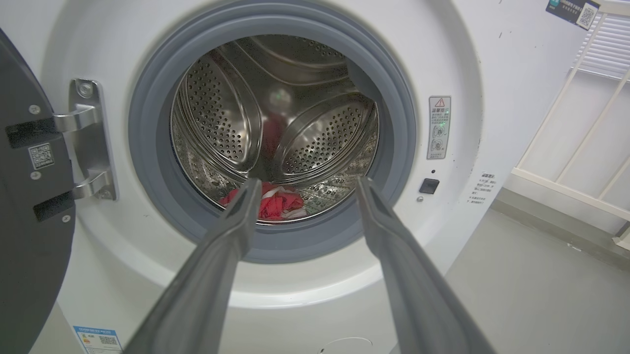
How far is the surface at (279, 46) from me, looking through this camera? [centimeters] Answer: 57.6 centimeters
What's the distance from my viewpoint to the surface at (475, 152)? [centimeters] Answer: 30.1 centimeters
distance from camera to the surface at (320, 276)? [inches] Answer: 16.0 inches
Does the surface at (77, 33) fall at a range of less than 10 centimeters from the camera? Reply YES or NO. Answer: NO
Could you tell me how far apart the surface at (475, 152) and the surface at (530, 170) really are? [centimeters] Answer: 193.0 centimeters
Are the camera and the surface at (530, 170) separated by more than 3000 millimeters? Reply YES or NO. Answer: NO
